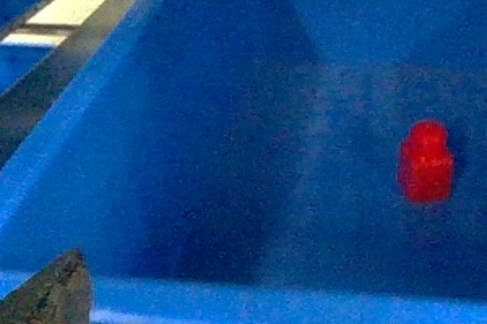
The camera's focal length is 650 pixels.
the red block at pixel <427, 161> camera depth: 47 cm.
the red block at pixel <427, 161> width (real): 4 cm.
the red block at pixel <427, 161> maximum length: 6 cm.
